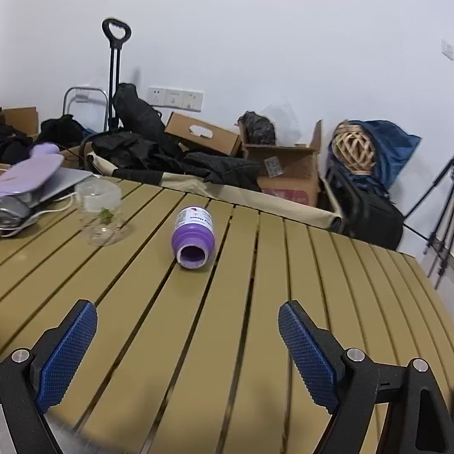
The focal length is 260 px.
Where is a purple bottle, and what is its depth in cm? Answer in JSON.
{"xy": [192, 237], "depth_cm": 34.5}
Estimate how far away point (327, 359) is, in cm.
7.3
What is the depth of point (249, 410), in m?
0.193
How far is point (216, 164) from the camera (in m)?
0.617
